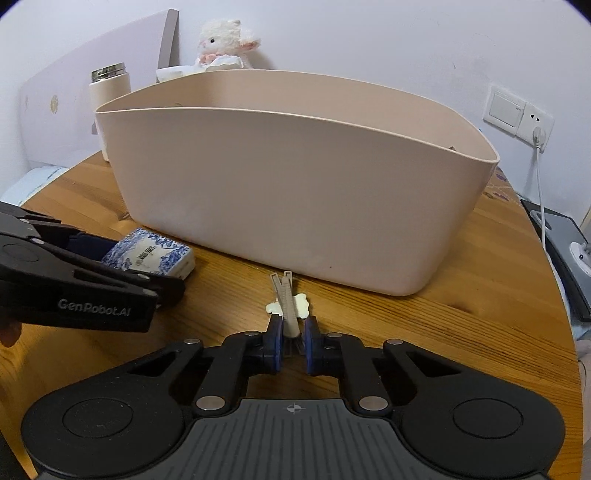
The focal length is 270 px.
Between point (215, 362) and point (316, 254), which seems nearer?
point (215, 362)

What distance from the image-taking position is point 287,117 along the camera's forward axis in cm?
11.2

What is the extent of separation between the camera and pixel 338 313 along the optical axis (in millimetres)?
184

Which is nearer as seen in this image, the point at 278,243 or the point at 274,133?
the point at 274,133

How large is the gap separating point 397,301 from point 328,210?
94 millimetres

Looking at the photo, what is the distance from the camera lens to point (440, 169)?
10.9 cm

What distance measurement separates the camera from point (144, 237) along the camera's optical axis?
19.4 cm

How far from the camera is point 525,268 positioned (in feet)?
0.755

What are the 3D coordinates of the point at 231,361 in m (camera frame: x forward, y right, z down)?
(0.077, -0.018, 0.030)

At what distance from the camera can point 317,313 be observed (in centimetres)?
18.2

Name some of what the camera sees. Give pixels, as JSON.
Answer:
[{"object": "clip", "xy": [287, 301]}]

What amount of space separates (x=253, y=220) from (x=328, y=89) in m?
0.206

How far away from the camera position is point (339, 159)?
121 mm

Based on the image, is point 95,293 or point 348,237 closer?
point 95,293

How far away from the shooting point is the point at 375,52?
17.22 inches

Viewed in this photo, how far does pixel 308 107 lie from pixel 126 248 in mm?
246

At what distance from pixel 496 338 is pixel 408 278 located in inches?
3.97

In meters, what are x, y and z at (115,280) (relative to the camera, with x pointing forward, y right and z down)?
(0.109, -0.082, 0.010)
